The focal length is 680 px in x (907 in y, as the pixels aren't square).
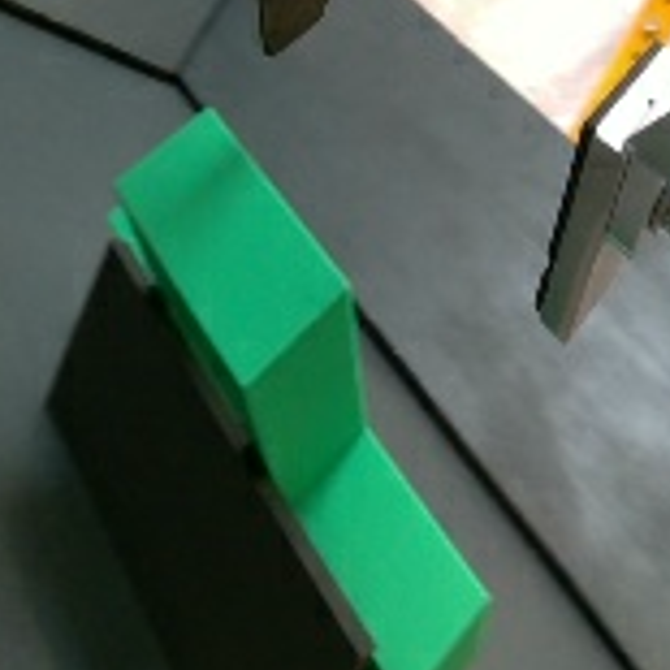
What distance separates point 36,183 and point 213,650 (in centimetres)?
20.3

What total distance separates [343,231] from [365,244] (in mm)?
17

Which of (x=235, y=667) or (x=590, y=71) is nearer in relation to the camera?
(x=235, y=667)

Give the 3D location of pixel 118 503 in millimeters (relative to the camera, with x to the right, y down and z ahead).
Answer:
(-62, 36, 201)

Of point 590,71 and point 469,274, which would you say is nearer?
point 469,274

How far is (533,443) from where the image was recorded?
1.267ft

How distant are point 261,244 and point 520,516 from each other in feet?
0.844

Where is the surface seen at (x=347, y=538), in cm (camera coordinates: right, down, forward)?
(0.4, 4.1, 18.8)

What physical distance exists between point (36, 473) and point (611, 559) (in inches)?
11.23

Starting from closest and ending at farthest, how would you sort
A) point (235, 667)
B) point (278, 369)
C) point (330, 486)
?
point (278, 369) → point (235, 667) → point (330, 486)

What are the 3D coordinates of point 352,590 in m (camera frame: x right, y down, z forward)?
(0.005, 0.050, 0.182)

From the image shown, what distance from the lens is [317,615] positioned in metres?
0.159

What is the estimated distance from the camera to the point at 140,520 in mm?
195

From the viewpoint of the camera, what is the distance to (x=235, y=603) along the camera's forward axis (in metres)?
0.174

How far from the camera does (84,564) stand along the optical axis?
0.629 feet

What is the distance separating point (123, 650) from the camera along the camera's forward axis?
18.2cm

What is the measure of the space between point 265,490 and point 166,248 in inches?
2.00

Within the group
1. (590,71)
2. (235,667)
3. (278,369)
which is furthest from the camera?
(590,71)

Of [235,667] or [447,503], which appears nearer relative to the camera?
[235,667]

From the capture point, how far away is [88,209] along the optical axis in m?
0.323

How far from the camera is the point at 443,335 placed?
1.381 ft

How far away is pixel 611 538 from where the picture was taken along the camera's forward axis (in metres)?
0.361
